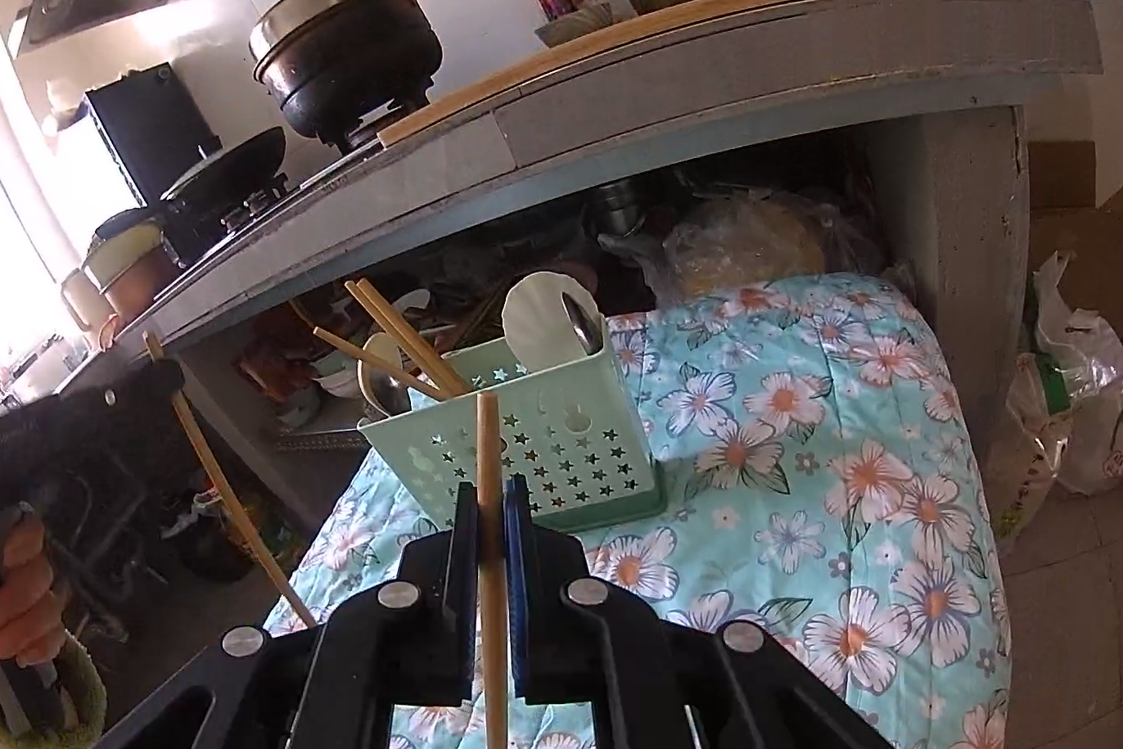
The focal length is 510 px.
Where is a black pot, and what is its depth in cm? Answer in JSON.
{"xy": [367, 52], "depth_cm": 58.0}
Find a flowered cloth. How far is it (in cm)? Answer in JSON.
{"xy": [827, 514], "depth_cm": 25.6}
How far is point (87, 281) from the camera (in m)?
1.18
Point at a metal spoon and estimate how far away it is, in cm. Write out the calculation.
Pixel: (590, 337)
Opposite edges: (566, 293), (598, 350)
Span in pixels = √((598 - 566)² + (350 - 293)²) = 65 px
Real span ≈ 4.0 cm
Distance from the camera = focal length × real span / span in pixels = 510 × 4.0 / 65 = 31.4 cm
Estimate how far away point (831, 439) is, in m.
0.30
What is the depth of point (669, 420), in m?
0.40
